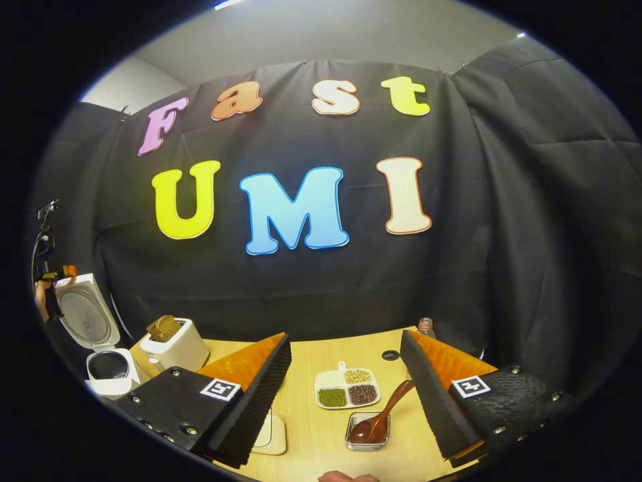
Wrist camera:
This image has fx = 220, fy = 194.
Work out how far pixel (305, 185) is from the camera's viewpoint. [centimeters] ~66.1 cm
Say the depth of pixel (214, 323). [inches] ~26.1 in
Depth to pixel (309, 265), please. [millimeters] ~668 mm
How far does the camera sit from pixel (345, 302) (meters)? ~0.675 m
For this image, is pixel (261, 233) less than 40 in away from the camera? yep
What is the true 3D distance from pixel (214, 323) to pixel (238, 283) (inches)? ~8.5 in
